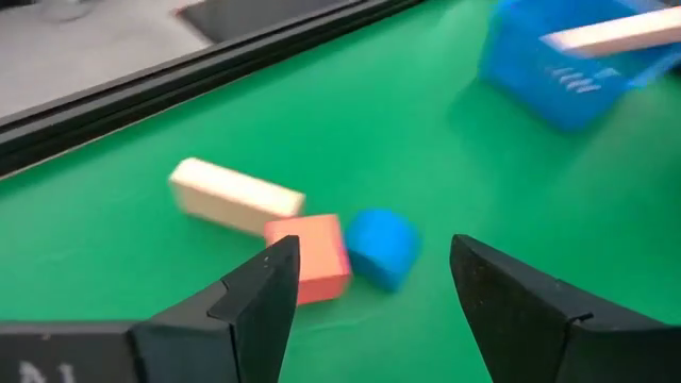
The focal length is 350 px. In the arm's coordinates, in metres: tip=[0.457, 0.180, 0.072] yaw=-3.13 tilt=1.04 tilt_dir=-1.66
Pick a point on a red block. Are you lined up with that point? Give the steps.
Red block: pixel (310, 256)
Where the gripper would land if it went straight down: (339, 328)
Offset right in the picture ≈ -0.018 m
Offset up in the picture ≈ 0.021 m
Picture right, in the arm's axes = (cos(yaw), sin(yaw)) = (cos(-3.13), sin(-3.13)) = (-1.000, -0.012)
Picture up, in the arm's axes = (-sin(yaw), cos(yaw)) = (0.012, -1.000)
Move = offset right * picture right + offset up * picture up = -0.018 * (-1.000, -0.012) + 0.021 * (0.012, -1.000) = (0.018, -0.021) m
Goal = tip + move = (0.457, 0.180) + (0.018, -0.021) = (0.475, 0.159) m
Distance to move = sqrt(0.018^2 + (-0.021)^2) = 0.028 m
Lined up (within 0.02 m)? 0.028 >= 0.02, so no
